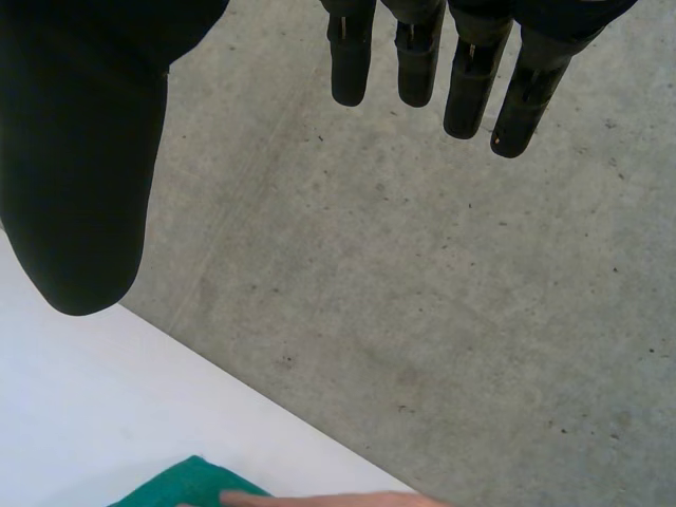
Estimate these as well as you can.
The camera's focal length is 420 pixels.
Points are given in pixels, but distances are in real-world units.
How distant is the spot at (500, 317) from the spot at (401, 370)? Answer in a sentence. Taking depth into account, the spot at (401, 370) and the spot at (500, 317) are 179 millimetres apart.
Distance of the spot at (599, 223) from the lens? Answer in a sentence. In camera coordinates, the spot at (599, 223) has a depth of 641 millimetres.
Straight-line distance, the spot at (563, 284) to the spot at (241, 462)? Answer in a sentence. The spot at (563, 284) and the spot at (241, 462) are 541 millimetres apart.
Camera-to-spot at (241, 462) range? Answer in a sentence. Relative to the camera, the spot at (241, 462) sits at a depth of 537 millimetres.
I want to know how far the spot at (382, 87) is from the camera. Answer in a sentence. The camera is separated from the spot at (382, 87) by 675 millimetres.
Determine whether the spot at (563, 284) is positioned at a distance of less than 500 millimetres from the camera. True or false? false
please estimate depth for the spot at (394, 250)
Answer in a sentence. The spot at (394, 250) lies at roughly 680 millimetres from the camera.
